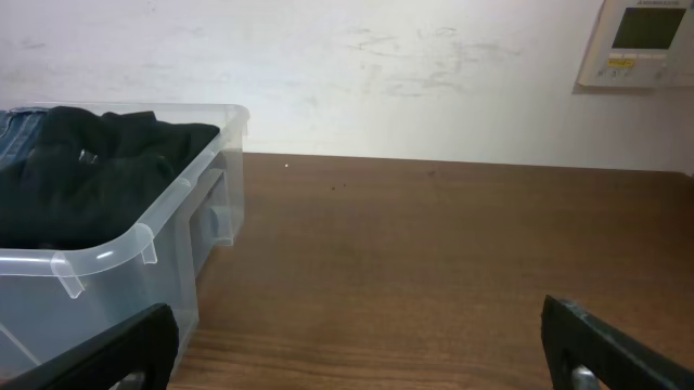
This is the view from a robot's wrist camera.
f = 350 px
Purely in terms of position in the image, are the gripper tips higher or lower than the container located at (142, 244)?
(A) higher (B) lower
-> B
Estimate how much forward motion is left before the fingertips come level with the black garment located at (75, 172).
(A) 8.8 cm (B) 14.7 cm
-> B
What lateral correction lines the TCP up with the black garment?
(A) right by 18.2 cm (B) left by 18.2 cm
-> B
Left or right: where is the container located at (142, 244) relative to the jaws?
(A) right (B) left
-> B
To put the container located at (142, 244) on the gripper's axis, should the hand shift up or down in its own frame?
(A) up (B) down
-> B
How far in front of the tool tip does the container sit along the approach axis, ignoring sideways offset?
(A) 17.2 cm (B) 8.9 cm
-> B
